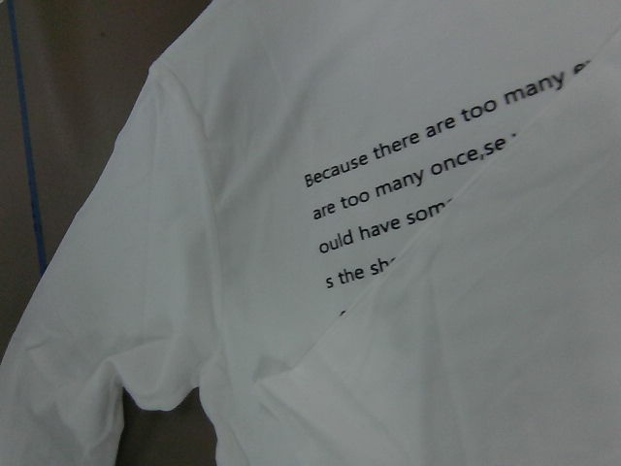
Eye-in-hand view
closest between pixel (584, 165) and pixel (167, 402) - Pixel (584, 165).
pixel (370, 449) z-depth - 0.269 meters.
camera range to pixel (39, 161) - 0.430 meters.
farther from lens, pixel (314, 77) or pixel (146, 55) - Pixel (146, 55).
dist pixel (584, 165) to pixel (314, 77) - 0.172 meters.
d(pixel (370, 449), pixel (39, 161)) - 0.391 meters.
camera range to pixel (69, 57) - 0.423 meters.
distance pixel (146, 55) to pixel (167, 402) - 0.279 meters.
